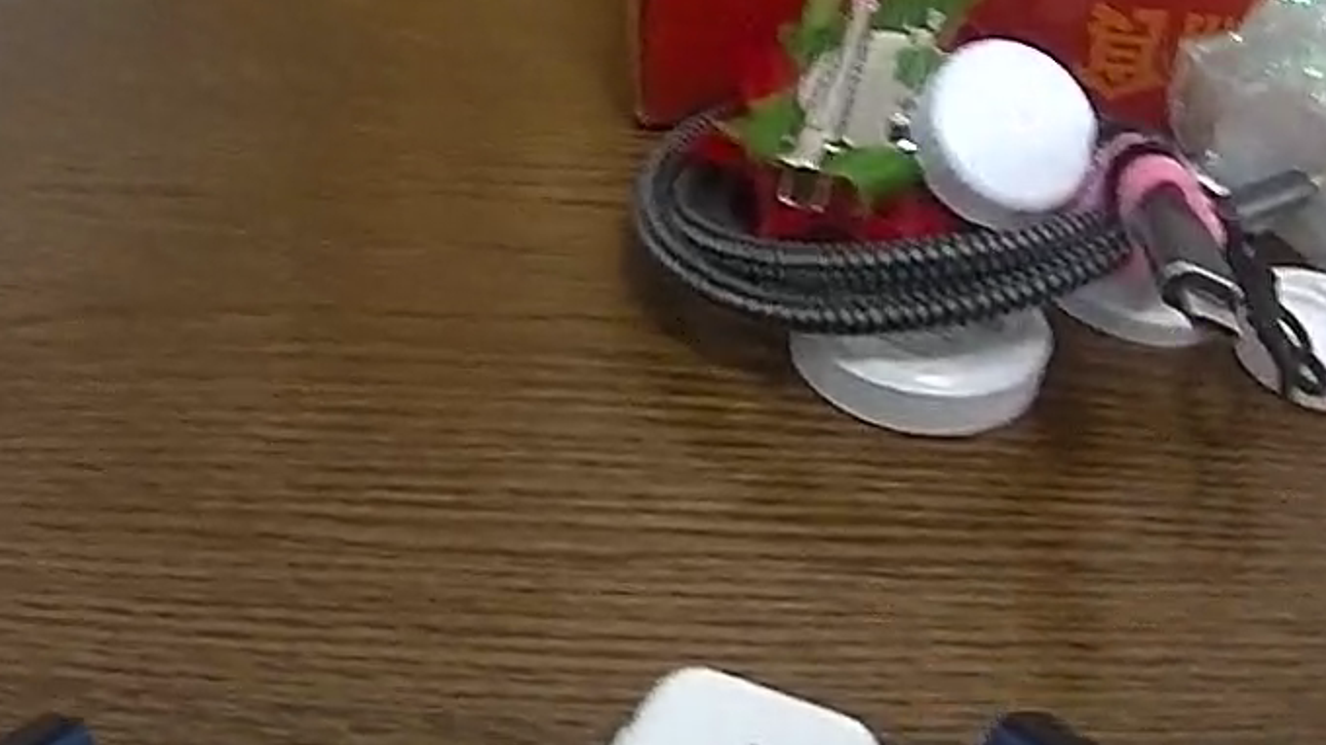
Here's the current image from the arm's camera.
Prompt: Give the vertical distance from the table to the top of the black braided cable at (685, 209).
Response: 1.1 inches

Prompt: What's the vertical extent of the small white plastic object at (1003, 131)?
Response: 1.7 inches

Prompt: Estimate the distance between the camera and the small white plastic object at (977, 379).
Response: 8.2 inches

